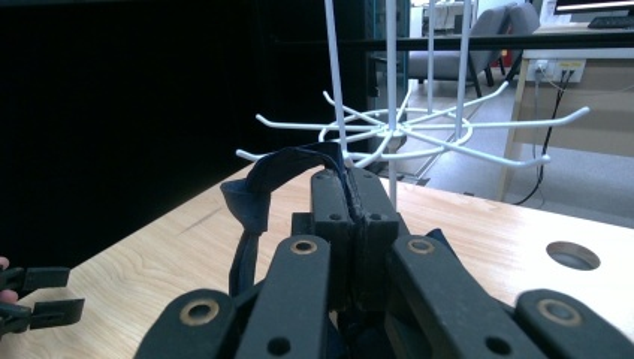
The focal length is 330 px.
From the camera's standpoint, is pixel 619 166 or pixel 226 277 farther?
pixel 619 166

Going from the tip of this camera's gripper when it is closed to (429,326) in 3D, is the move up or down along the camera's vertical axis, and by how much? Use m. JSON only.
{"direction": "down", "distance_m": 0.019}

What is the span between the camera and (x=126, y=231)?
1079 millimetres

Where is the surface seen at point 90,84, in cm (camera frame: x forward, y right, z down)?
(90.7, -63.5, -26.6)

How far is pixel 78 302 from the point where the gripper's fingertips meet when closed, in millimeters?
341

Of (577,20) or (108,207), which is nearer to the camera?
(108,207)

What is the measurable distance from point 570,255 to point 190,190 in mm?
1178

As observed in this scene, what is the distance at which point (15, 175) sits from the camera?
80.3cm

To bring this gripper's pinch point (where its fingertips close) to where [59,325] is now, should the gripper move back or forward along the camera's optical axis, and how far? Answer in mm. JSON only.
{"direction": "forward", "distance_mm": 198}

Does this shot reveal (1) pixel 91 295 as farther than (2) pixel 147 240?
No

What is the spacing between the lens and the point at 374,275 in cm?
8.2

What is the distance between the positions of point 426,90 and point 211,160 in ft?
9.201

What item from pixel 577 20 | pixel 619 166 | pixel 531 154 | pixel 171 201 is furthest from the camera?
pixel 619 166

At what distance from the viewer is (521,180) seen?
5.536 feet

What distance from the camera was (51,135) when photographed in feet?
2.789

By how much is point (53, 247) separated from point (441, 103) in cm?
294.1

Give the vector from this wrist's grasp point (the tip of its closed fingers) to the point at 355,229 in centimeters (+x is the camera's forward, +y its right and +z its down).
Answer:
(-2.7, 0.1, 0.7)

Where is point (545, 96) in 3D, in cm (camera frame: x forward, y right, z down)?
(123.0, 87.2, -31.5)

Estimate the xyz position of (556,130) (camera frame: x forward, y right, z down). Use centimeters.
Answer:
(126.8, 94.6, -19.0)

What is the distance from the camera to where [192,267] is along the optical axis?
0.420 meters

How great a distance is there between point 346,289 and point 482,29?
3.472 meters

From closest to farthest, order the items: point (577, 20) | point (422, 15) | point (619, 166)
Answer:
point (577, 20) → point (619, 166) → point (422, 15)

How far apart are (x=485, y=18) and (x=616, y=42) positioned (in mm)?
2445

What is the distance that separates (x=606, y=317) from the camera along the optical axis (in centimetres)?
30.0

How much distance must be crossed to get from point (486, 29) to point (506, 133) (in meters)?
1.240

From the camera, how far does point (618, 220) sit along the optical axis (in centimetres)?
136.9

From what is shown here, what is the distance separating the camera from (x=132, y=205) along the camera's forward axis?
1.068m
